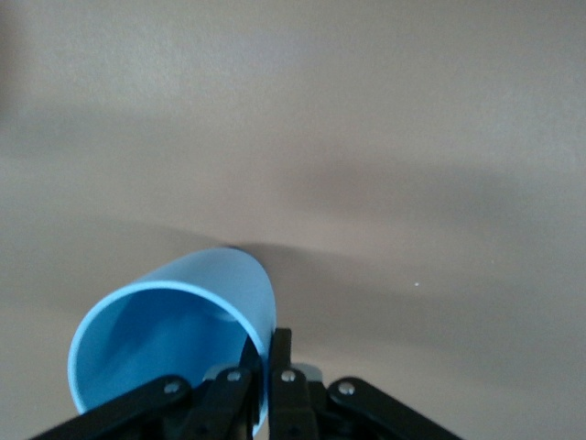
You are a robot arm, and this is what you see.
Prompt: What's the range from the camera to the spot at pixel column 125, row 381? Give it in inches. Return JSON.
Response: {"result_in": 6.1}

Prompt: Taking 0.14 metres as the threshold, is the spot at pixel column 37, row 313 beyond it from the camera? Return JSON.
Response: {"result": true}

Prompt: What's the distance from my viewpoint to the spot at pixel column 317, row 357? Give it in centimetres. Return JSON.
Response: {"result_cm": 25.3}

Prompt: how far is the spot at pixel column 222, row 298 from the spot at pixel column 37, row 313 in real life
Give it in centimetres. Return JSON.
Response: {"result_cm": 21.0}

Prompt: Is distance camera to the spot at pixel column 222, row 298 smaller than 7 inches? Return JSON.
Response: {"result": true}

